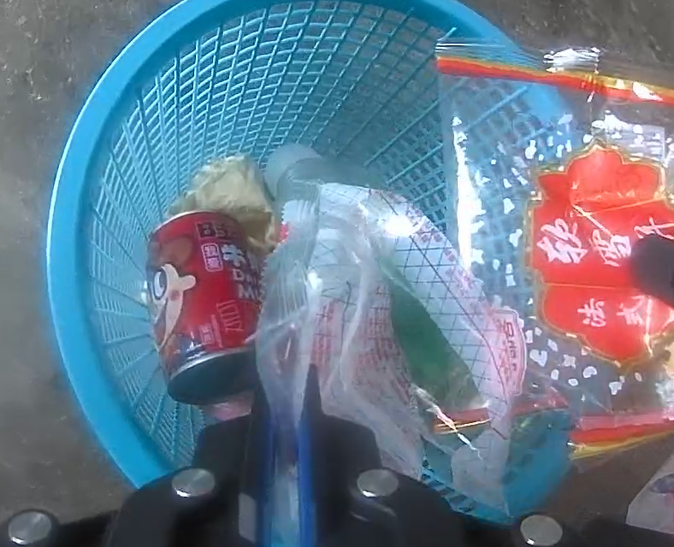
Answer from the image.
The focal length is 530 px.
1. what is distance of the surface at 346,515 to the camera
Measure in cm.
Its depth is about 7.8 cm.
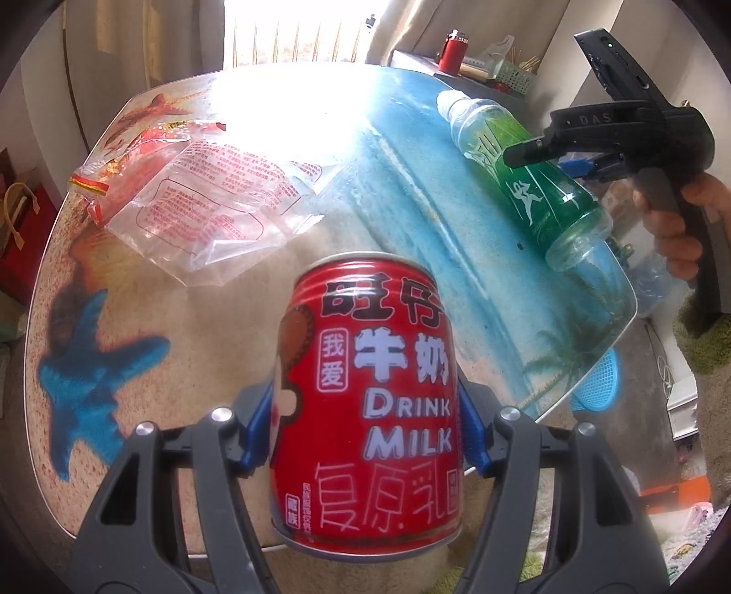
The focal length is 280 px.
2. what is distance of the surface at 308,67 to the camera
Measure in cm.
Its depth is about 34.5 cm.
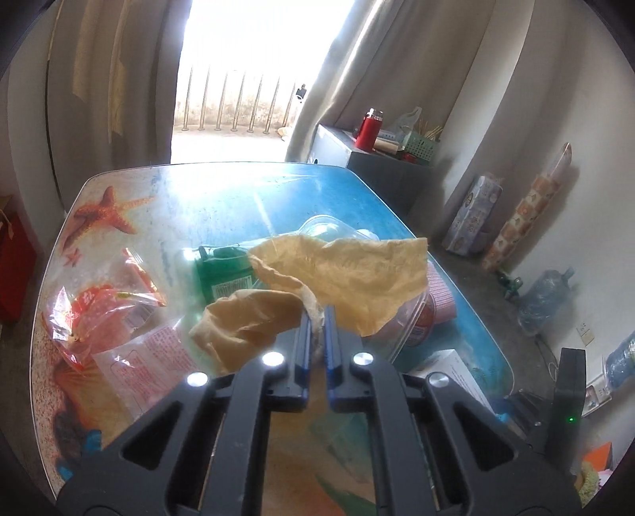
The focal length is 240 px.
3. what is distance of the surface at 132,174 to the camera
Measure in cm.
Its depth is about 33.2 cm.
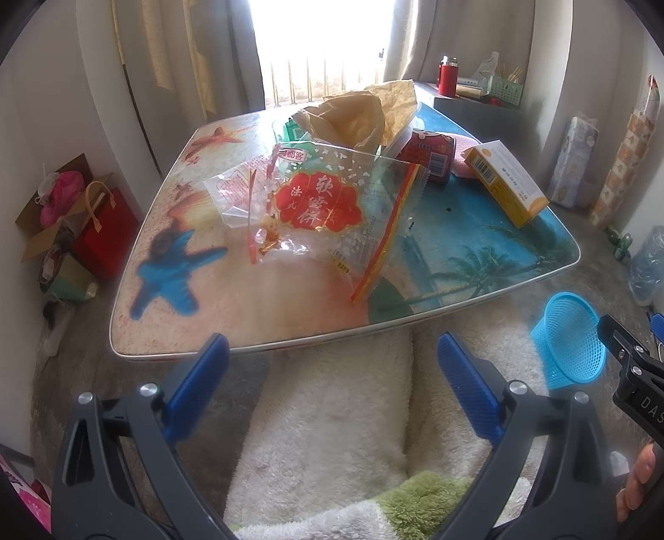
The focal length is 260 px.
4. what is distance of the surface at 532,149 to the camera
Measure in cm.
Its depth is about 100.0 cm.
